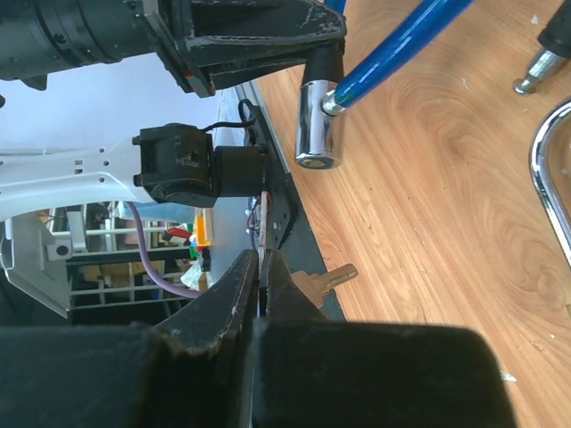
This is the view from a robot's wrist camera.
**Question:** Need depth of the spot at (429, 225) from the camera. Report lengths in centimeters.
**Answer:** Approximately 22.5 centimeters

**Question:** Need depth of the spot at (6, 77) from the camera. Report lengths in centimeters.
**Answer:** Approximately 22.2 centimeters

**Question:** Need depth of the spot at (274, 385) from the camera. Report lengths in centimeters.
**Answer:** Approximately 3.0 centimeters

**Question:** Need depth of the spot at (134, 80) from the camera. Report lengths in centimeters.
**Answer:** Approximately 66.4 centimeters

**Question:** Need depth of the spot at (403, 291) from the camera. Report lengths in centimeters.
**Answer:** Approximately 24.7 centimeters

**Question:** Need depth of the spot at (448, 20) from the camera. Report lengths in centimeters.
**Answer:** Approximately 12.7 centimeters

